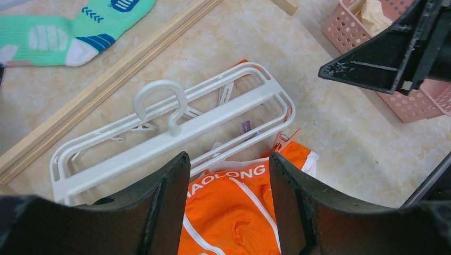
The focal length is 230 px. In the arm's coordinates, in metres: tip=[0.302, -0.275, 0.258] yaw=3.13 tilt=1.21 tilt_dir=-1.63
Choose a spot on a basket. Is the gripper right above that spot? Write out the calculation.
Basket: pixel (426, 103)
Going straight down, the gripper lands at: (210, 186)
Error right in the picture ≈ 0.385 m
Error up in the picture ≈ 0.148 m
Picture right, in the arm's axes = (cos(yaw), sin(yaw)) = (cos(3.13), sin(3.13)) = (-1.000, 0.012)
Picture up, in the arm's axes = (-sin(yaw), cos(yaw)) = (-0.012, -1.000)
Move = error right × picture right + error up × picture up = 0.385 × (-1.000, 0.012) + 0.148 × (-0.012, -1.000) = (-0.387, -0.143) m
Target = tip + move = (0.302, -0.275) + (-0.387, -0.143) = (-0.085, -0.418) m
Length of the move = √((-0.387)² + (-0.143)²) = 0.413 m
Lined up (within 0.02 m)? 0.413 ≥ 0.02, so no
